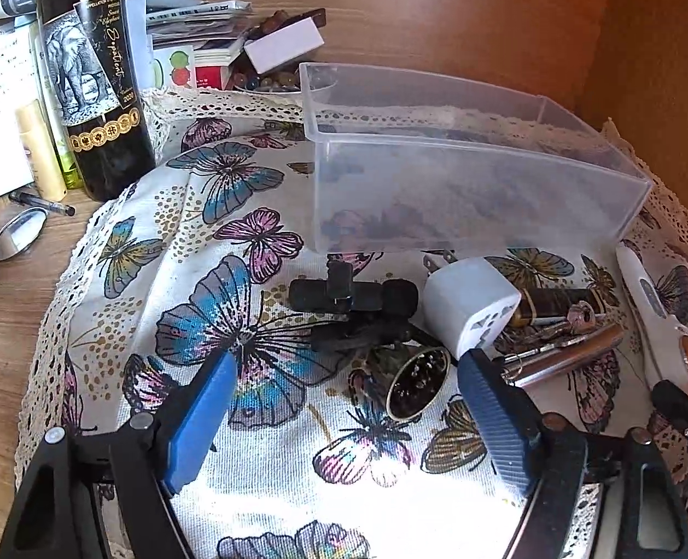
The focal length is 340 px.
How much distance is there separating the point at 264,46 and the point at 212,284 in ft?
0.78

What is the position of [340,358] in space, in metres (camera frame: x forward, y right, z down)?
(0.143, -0.001, 0.034)

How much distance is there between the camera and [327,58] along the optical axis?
0.33 meters

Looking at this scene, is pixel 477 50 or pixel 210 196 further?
pixel 477 50

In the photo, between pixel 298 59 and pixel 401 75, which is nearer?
pixel 401 75

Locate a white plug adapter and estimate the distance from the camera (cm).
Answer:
(470, 308), 12.5 cm

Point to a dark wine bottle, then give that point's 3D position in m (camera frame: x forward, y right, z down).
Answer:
[95, 75], at (0.147, -0.169, -0.135)

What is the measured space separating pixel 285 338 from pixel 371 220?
74 millimetres

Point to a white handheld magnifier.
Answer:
(664, 316)

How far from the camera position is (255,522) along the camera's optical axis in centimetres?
9.3

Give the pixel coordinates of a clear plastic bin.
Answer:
(462, 185)

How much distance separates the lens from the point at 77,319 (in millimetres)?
133

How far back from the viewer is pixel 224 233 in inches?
7.36

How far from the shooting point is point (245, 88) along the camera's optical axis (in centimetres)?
26.7

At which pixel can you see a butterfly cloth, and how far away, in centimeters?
(216,294), 15.8 centimeters

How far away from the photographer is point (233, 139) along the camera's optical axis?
0.26m

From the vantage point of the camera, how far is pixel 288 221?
19.7 cm

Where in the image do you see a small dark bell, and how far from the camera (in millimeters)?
(415, 384), 132 millimeters

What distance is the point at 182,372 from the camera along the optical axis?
12.7 centimetres

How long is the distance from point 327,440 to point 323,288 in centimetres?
6.8

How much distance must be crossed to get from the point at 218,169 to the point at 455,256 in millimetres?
177

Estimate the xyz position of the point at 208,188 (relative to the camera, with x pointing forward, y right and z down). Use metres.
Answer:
(0.213, -0.094, -0.062)

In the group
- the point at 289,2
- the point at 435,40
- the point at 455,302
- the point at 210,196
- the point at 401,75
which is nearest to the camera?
the point at 455,302
